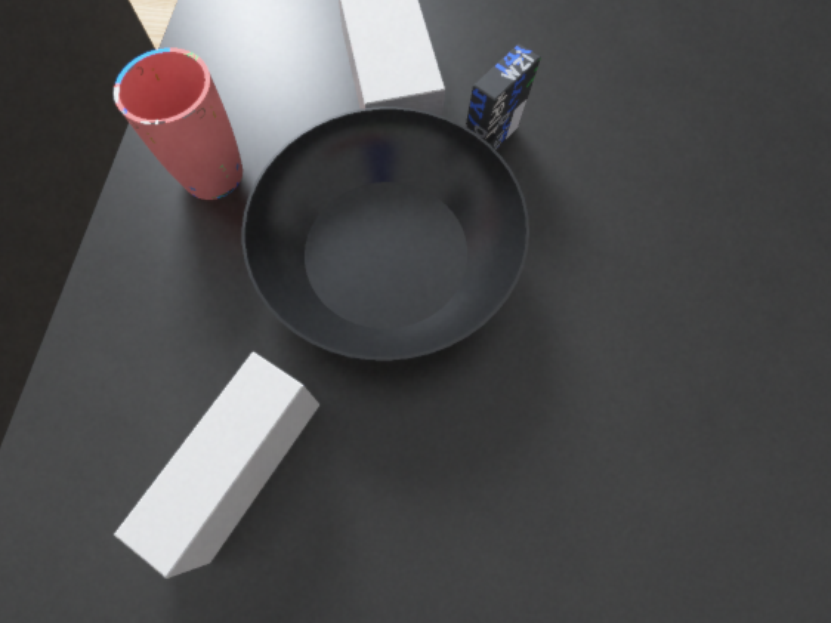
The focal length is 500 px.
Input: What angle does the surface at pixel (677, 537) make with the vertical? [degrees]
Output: roughly 90 deg
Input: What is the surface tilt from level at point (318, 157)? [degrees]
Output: roughly 53 deg
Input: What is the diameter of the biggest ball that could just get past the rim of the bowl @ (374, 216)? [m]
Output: roughly 0.161 m
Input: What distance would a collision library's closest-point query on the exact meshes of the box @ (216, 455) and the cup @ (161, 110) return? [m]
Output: roughly 0.132 m
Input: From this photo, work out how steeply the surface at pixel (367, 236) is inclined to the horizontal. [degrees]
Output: roughly 0 deg
